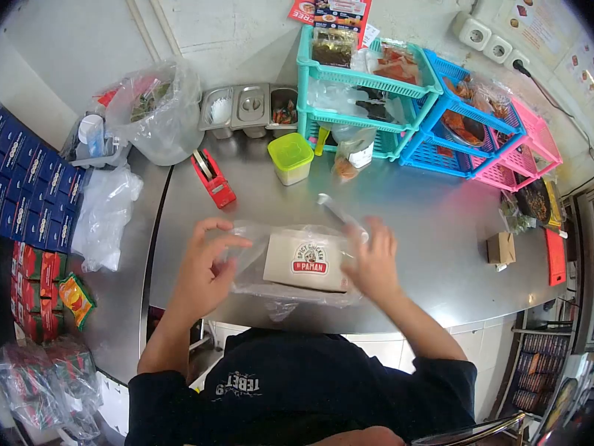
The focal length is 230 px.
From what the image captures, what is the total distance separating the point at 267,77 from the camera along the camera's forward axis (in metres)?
0.591

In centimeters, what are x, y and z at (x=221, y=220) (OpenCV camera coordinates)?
(-9.6, -0.3, 28.2)

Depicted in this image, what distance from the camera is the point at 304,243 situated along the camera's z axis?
1.507 ft

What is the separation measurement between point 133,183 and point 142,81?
322 millimetres

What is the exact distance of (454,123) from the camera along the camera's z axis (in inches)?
19.68

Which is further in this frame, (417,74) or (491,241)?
(491,241)

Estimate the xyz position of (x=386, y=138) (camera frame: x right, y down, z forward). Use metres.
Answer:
(0.281, -0.265, 0.646)

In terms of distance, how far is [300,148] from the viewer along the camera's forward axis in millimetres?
542

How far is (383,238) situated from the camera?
36.8cm

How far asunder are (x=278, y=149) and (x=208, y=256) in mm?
365

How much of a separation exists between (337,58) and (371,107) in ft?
0.558

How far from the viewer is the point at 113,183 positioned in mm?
550

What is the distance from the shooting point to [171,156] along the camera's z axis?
57.5 cm

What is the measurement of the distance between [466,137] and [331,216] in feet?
1.426

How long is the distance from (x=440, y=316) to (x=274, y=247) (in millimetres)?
594

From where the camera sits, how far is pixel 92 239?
0.488 metres

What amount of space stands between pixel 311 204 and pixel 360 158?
200mm

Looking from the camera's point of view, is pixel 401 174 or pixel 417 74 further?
pixel 401 174

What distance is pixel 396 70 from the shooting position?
1.244 feet

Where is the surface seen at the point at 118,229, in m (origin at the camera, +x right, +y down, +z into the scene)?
(-0.537, 0.017, 0.537)
